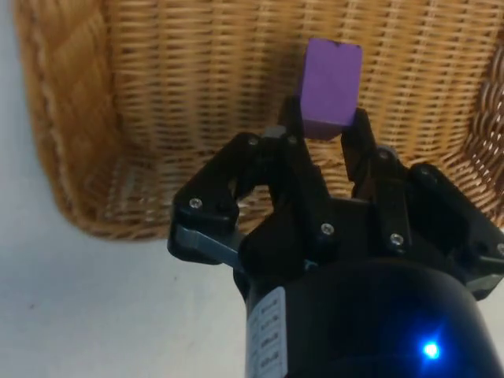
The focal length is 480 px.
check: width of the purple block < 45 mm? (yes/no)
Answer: Yes.
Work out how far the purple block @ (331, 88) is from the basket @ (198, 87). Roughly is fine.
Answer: 89 mm.
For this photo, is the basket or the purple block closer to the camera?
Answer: The purple block.
